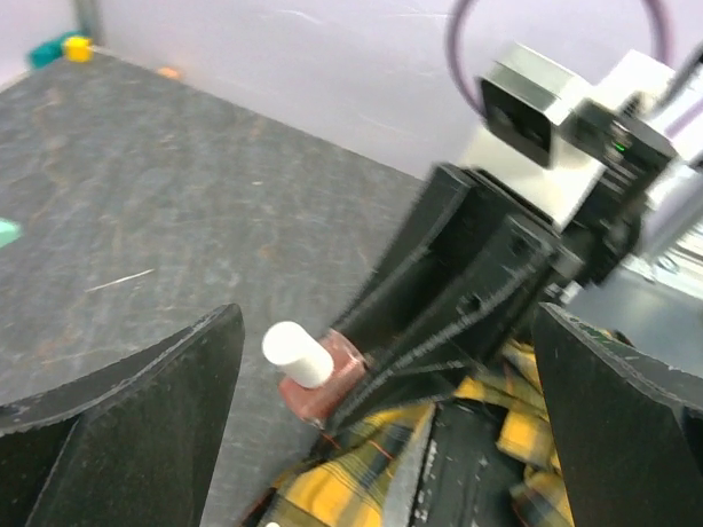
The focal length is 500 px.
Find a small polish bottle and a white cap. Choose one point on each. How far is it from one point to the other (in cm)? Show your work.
Small polish bottle: pixel (324, 367), depth ≈ 18.8 cm
White cap: pixel (294, 352), depth ≈ 16.8 cm
Difference in the image plane ≈ 1.2 cm
Depth difference = 18.8 − 16.8 = 2.0 cm
Straight-line distance = √(difference in the image plane² + depth difference²) = √(1.2² + 2.0²) = 2.3 cm
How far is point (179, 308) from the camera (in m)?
0.562
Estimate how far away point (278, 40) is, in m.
0.762
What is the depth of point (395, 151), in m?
0.848
